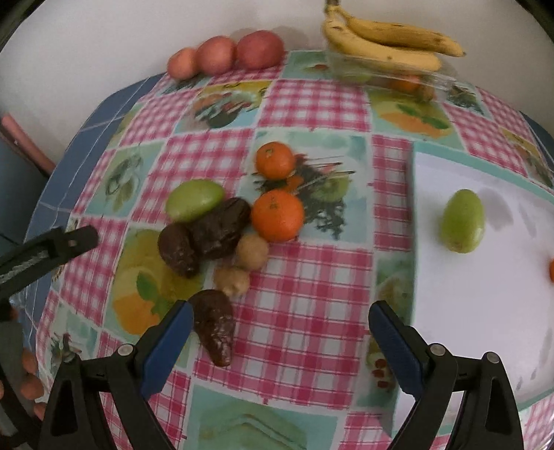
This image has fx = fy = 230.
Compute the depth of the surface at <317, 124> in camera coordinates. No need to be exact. Approx. 22 cm
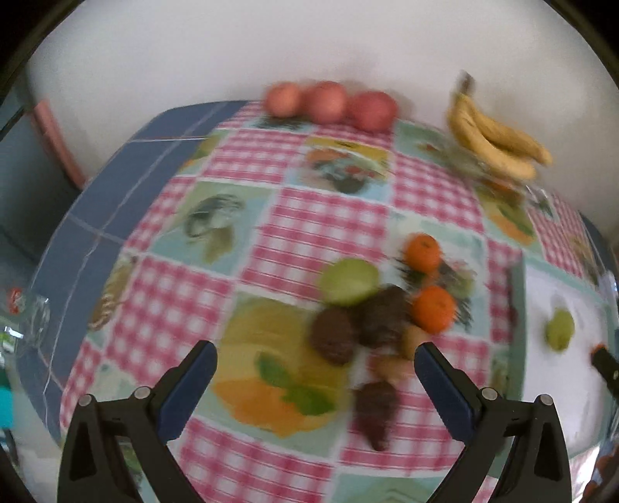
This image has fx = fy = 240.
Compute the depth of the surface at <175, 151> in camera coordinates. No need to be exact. Approx. 31 cm
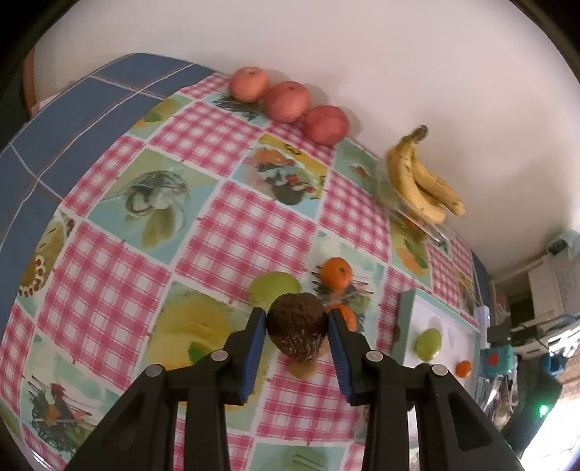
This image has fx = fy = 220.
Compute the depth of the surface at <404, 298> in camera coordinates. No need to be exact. Approx. 28 cm
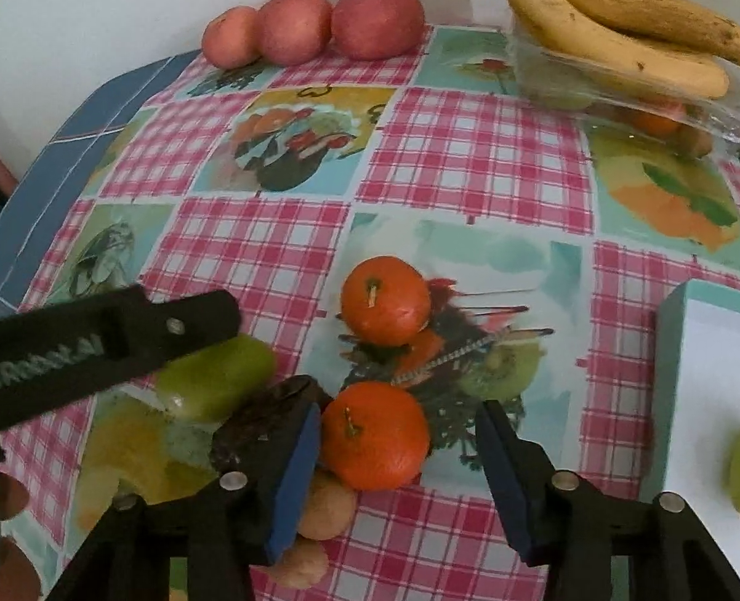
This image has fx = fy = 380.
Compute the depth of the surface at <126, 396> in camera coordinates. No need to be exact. Approx. 17 cm
